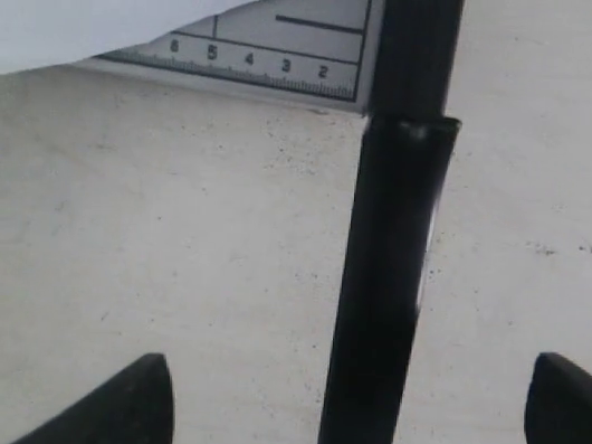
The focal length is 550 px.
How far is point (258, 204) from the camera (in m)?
0.195
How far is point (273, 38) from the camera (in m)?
0.149
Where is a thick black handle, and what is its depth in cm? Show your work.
Location: (406, 153)
Edge pixels: (339, 306), (415, 322)
Size in pixels = sqrt((415 - 339)**2 + (322 - 306)**2) = 78 px
Actual size ~ 1.8 cm
Distance from the camera = focal length * actual size / size in pixels = 550 * 1.8 / 78 = 12.7 cm
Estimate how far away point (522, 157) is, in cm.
19.1
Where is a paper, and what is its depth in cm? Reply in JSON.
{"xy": [43, 32], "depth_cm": 14.7}
